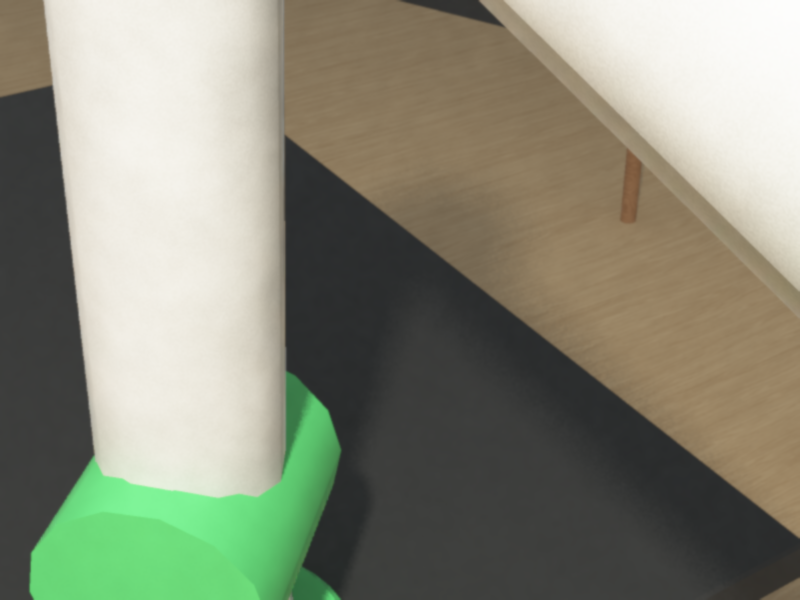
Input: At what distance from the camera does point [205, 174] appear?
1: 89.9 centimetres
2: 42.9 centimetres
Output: 2
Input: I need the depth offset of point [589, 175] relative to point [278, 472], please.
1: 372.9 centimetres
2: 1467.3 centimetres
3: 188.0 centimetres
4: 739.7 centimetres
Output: 3
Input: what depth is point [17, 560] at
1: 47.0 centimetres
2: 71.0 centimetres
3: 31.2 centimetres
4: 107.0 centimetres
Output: 2
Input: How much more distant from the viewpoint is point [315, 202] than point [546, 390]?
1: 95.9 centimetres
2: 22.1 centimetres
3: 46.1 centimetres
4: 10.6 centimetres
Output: 2
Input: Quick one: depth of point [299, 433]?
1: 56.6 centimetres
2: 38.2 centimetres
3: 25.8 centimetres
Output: 1
